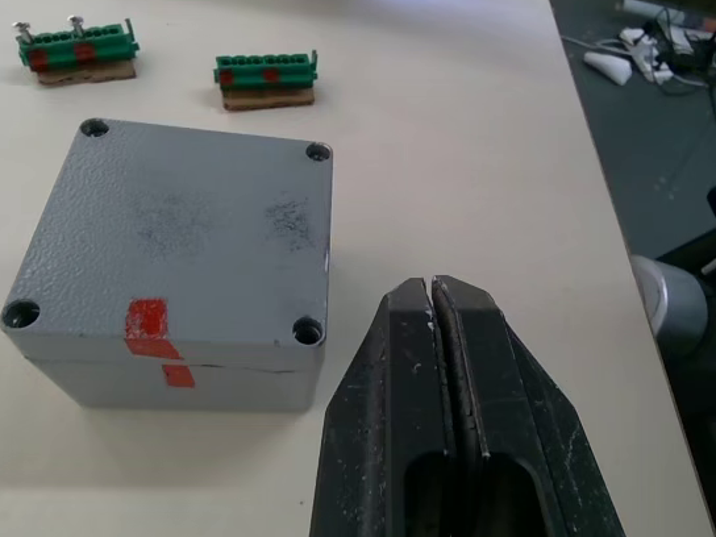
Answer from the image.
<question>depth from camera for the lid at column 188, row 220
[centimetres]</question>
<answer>13 centimetres</answer>
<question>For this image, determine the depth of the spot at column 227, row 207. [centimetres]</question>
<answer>13 centimetres</answer>
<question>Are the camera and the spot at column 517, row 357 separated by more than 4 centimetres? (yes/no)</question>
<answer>yes</answer>
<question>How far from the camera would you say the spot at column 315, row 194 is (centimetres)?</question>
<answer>14 centimetres</answer>
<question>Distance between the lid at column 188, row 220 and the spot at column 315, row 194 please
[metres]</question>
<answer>0.03 metres</answer>
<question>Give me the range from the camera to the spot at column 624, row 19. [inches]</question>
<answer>57 inches</answer>
